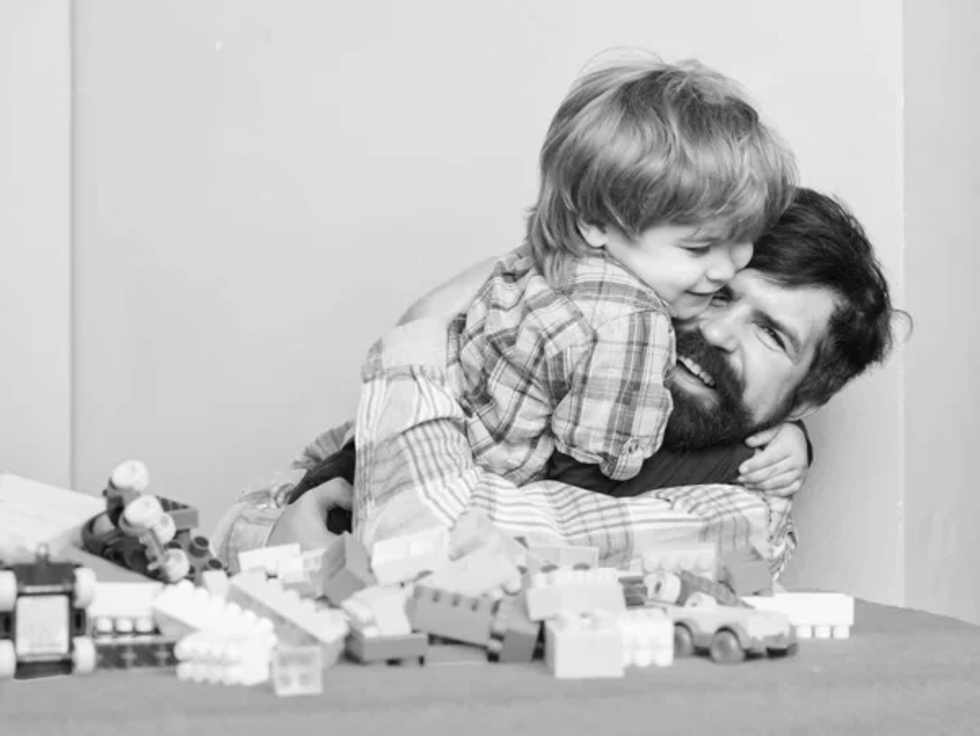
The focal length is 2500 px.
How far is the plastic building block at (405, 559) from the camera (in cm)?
137.4
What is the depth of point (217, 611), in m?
1.262
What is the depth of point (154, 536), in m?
1.337
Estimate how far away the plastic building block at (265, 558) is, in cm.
148.5
